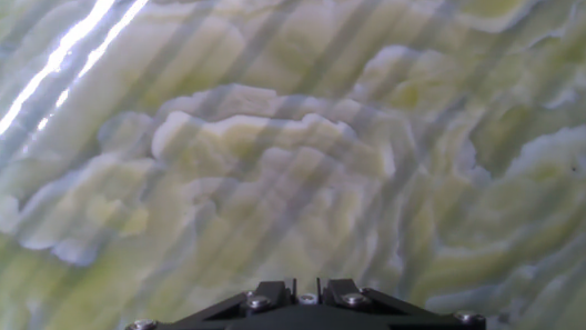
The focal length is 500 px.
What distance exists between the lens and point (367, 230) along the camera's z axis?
0.289 meters

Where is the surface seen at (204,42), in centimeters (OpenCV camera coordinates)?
(-5.2, -7.2, 29.6)

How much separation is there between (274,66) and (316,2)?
45 millimetres

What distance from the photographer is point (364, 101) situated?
0.291 m

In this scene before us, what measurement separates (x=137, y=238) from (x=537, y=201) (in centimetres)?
23.1

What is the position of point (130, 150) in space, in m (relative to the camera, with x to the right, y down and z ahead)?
(-0.094, -0.009, 0.297)

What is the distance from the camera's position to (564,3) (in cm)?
28.6

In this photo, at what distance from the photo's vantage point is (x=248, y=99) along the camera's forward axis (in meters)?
0.294

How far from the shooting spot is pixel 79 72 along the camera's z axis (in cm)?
30.0

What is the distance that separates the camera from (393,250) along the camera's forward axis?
11.32 inches

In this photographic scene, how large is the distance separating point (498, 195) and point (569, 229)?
0.146 feet

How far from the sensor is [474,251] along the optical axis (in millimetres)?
285

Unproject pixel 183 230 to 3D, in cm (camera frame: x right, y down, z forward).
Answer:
(-6.3, 3.8, 29.4)

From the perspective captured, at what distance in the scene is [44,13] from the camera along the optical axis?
0.991ft

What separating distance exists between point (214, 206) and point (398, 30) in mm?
149

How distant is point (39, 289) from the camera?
11.72 inches

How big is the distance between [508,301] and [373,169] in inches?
4.20

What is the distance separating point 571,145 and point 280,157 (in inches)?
6.61
